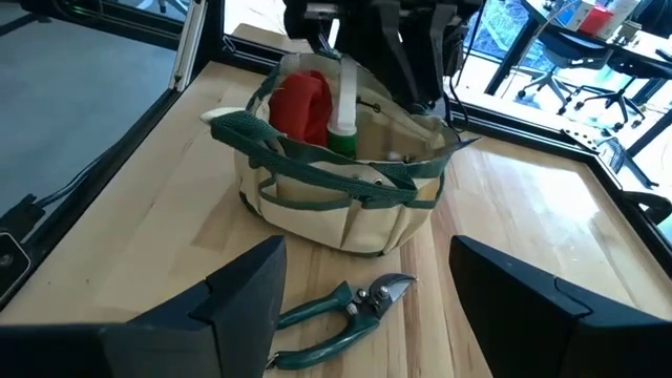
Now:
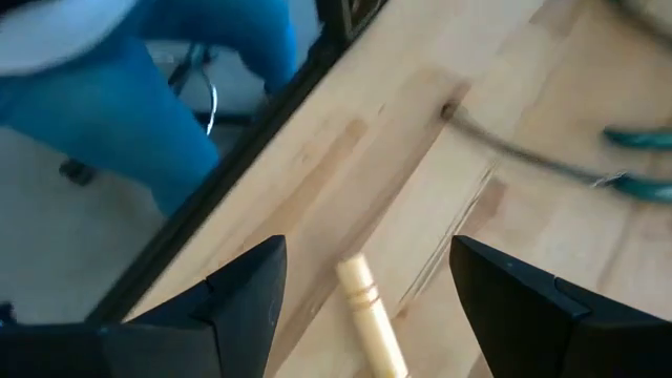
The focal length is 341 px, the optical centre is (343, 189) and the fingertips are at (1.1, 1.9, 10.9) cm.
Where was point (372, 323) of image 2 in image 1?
out of view
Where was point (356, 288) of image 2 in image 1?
out of view
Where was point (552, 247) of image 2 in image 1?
out of view
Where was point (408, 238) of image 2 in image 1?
out of view
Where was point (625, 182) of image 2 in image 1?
[281, 360]
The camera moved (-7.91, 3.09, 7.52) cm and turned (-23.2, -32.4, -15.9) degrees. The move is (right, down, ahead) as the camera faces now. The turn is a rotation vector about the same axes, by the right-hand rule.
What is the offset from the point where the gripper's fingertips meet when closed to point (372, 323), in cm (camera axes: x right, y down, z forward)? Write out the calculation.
Match in image 1: out of view, so can't triangulate
Depth ≈ 18.0 cm
Right of the camera = (x - centre x) * depth / focal length = (372 - 343) * 18.0 / 341 = 1.5 cm
Down from the camera = (y - centre y) * depth / focal length = (323 - 189) * 18.0 / 341 = 7.1 cm
Offset = (right, down, depth) - fingertips = (1.5, 7.1, 18.0) - (1.1, 1.9, 10.9) = (0.4, 5.2, 7.1) cm
Between the fingers? no
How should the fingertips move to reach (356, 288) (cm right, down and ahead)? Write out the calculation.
Match in image 1: out of view, so can't triangulate
Depth ≈ 18.4 cm
Right of the camera = (x - centre x) * depth / focal length = (356 - 343) * 18.4 / 341 = 0.7 cm
Down from the camera = (y - centre y) * depth / focal length = (288 - 189) * 18.4 / 341 = 5.3 cm
Offset = (right, down, depth) - fingertips = (0.7, 5.3, 18.4) - (1.1, 1.9, 10.9) = (-0.4, 3.4, 7.5) cm
Between the fingers? no
